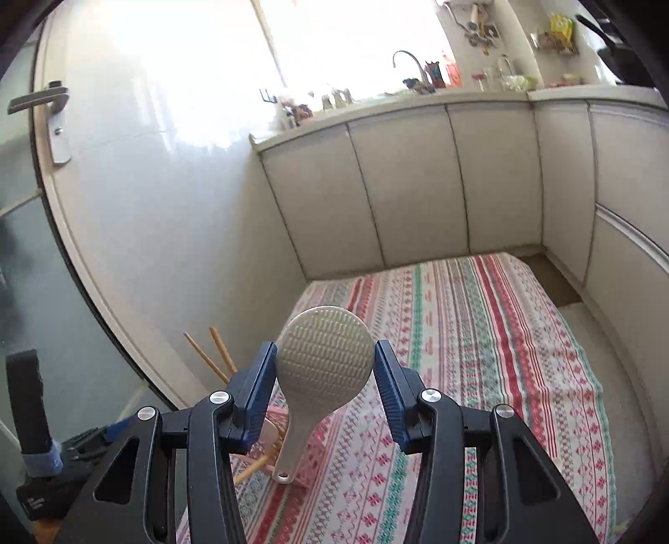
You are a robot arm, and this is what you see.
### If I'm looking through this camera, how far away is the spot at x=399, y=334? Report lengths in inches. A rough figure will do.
around 18 inches

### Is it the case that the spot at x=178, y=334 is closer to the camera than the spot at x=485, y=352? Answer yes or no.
no

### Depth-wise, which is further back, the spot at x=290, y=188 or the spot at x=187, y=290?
the spot at x=290, y=188

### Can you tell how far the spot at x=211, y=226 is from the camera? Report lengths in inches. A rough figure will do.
around 28 inches

